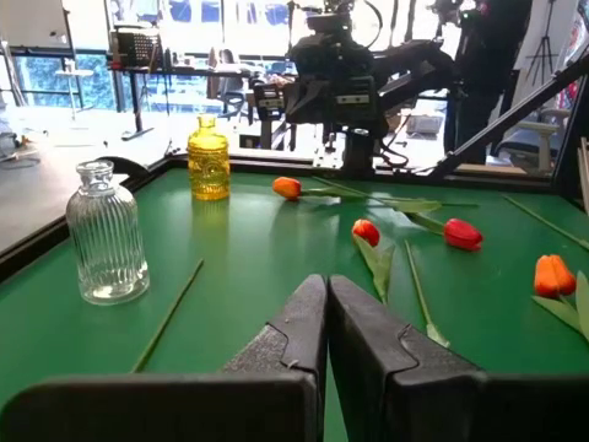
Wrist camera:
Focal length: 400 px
Q1. Alignment check: must the stem near (141,362) move left or right in the picture to be in line with the fixed gripper?
A1. right

Q2. Does a forward move of 3 in take the gripper's fingertips past the stem near (141,362)? (yes/no)
A2. no

Q3. For the gripper to back away from the stem near (141,362), is the correct image-space direction up or down?
A3. up

